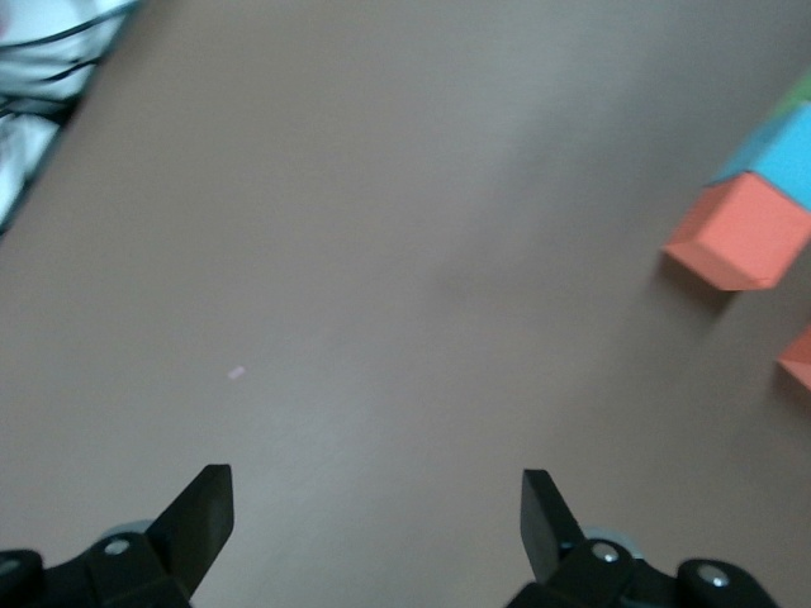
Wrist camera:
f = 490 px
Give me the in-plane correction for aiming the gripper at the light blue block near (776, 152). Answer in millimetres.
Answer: 272 millimeters right / 158 millimeters up.
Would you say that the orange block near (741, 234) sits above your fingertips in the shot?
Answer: Yes.
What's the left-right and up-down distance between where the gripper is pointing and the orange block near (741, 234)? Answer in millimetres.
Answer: 248 millimeters right / 99 millimeters up.
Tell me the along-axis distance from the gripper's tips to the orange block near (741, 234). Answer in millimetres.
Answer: 194 millimeters.
